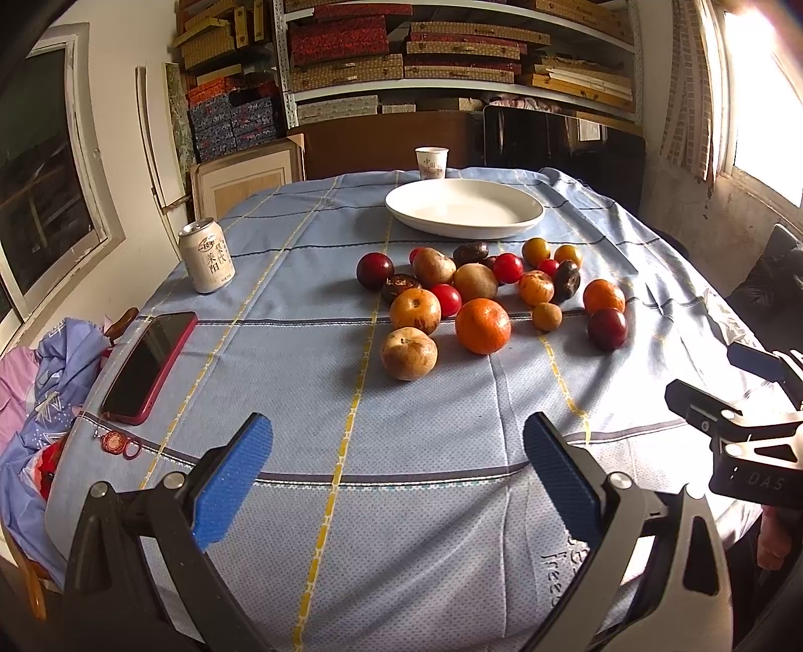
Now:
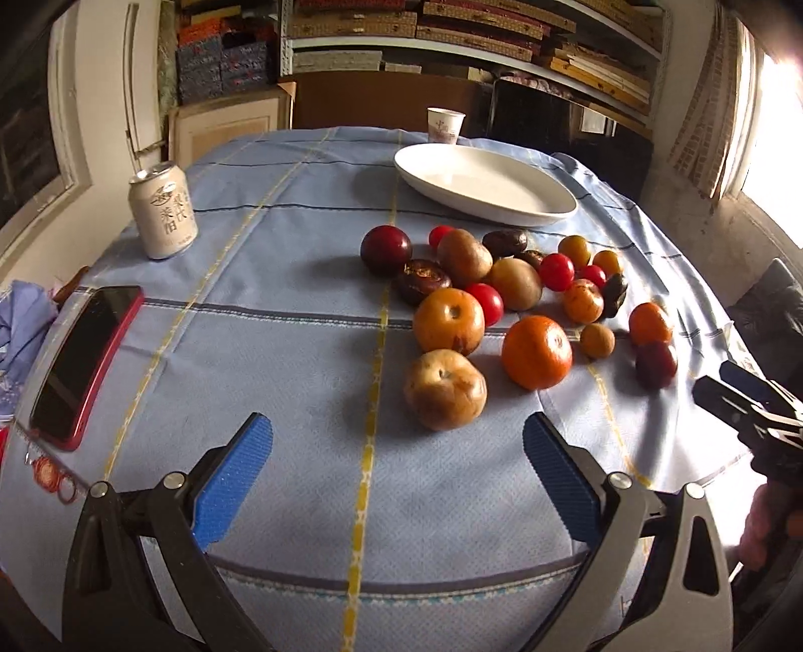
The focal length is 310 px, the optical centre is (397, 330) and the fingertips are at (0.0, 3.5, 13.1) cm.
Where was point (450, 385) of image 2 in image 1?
[406, 346]
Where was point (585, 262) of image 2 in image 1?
[545, 257]
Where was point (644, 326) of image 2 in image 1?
[593, 300]
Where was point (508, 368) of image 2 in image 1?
[462, 341]
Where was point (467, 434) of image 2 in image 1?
[428, 384]
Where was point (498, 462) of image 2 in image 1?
[448, 400]
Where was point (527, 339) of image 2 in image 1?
[468, 315]
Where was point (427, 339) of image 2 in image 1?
[397, 323]
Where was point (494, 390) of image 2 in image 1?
[452, 356]
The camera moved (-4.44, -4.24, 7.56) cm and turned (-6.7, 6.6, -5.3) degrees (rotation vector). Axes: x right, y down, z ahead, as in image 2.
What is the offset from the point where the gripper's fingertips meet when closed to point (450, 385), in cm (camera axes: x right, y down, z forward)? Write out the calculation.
In image 1: (406, 346)
Lens distortion: small
Without the rotation = (406, 346) rotated by (6.7, -6.6, 5.3) degrees = (370, 309)
Parallax in x = 370 - 450 = -80 px
Pixels from centre = 370 - 397 = -27 px
Depth = (focal length · move right - pixels from centre · move ahead) / parallax = (310 · (-4.44) - (-27) · 7.56) / (-80) = (-1376.4 - (-204.12)) / (-80) = -1172.28 / (-80) = 14.7 cm
Right of the camera = (x - centre x) · depth / focal length = (450 - 397) · 14.7 / 310 = 2.5 cm
Down from the camera = (y - centre y) · depth / focal length = (385 - 330) · 14.7 / 310 = 2.6 cm
Offset = (right, down, depth) - fingertips = (2.5, 2.6, 14.7) - (0.0, 3.5, 13.1) = (2.5, -0.9, 1.6) cm
Between the fingers? no
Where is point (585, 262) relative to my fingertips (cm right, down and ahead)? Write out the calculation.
In image 1: (545, 257)
Lens distortion: too large to triangulate
Depth by eye ≈ 27.2 cm
Right of the camera ≈ 19.6 cm
Down from the camera ≈ -7.1 cm
Offset = (right, down, depth) - fingertips = (19.6, -7.1, 27.2) - (0.0, 3.5, 13.1) = (19.6, -10.6, 14.1) cm
Between the fingers? no
